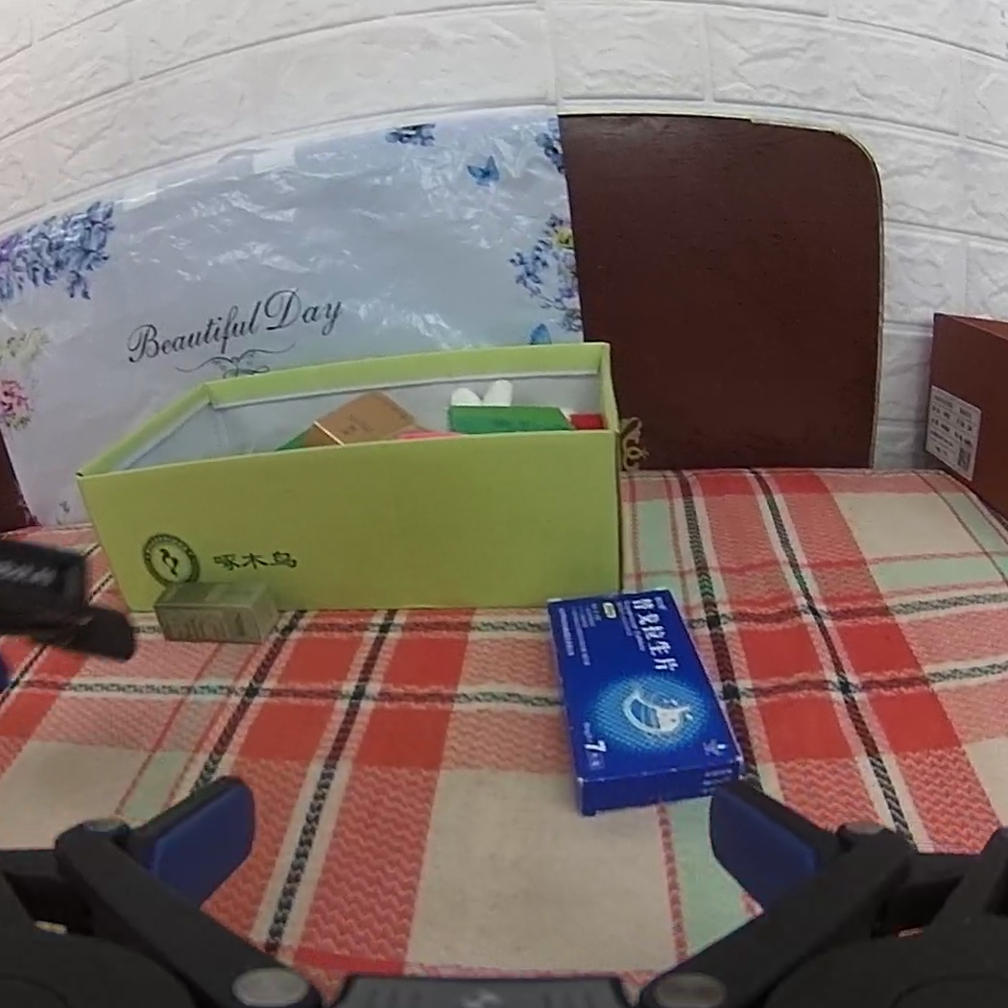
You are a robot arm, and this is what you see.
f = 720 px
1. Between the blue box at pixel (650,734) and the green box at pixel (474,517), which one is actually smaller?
blue box
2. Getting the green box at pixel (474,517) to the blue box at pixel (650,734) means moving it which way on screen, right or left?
right
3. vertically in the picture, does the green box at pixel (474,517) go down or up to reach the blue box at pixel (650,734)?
down
